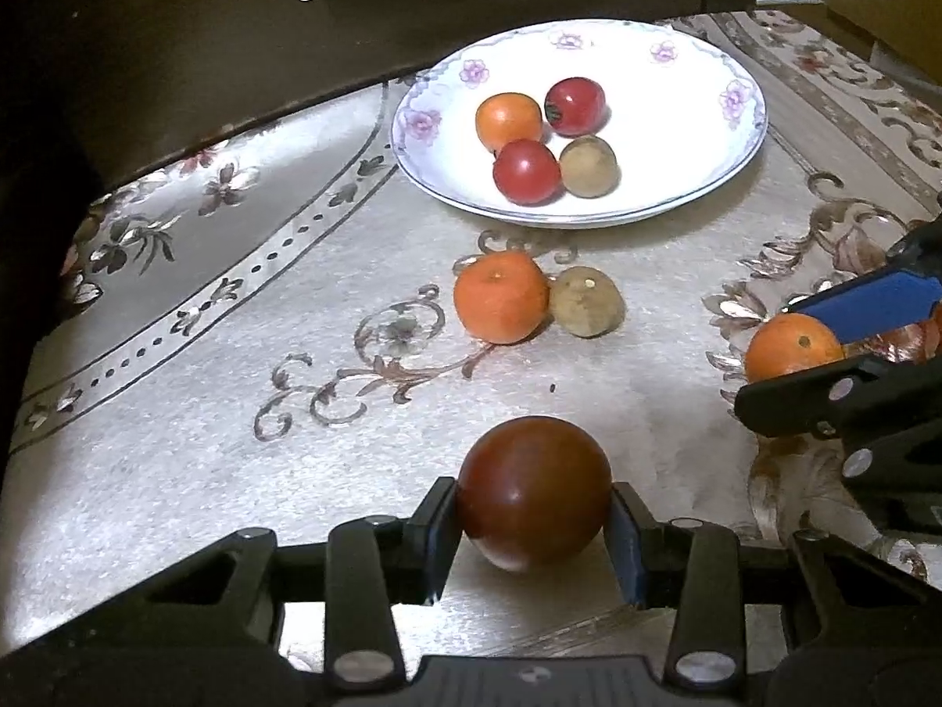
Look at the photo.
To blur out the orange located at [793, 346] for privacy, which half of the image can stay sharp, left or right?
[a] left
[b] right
[a] left

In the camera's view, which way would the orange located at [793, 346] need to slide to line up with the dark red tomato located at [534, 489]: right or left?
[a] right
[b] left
[b] left

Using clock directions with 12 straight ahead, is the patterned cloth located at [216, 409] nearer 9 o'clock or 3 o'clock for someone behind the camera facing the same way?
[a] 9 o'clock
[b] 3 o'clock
[a] 9 o'clock

